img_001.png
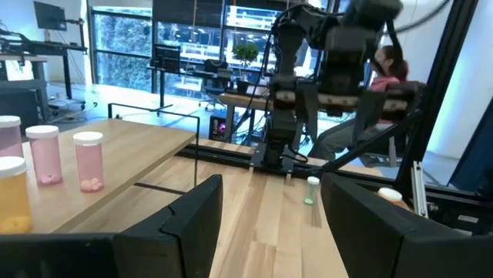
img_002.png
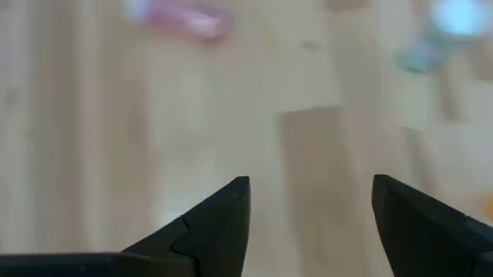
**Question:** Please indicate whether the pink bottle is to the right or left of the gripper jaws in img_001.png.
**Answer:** left

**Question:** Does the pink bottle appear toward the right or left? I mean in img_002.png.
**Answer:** left

